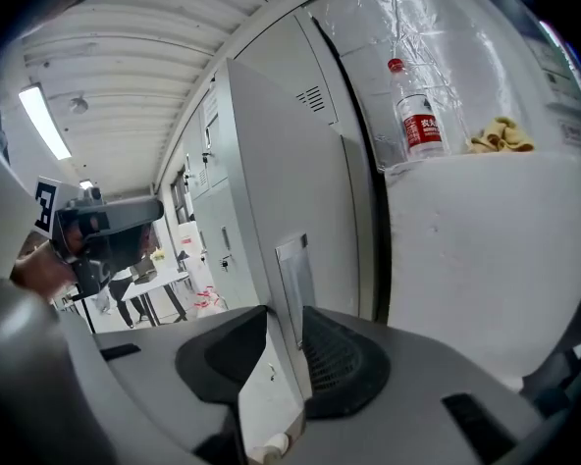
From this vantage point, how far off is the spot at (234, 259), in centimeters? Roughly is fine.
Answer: 62 cm.
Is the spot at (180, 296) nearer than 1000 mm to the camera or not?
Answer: No.
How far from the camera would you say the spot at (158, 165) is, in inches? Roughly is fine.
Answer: 105 in.
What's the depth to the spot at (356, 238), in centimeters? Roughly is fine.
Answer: 29 cm.
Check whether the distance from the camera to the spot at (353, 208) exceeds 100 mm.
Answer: Yes.
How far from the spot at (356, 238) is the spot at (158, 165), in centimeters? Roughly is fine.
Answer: 442 cm.
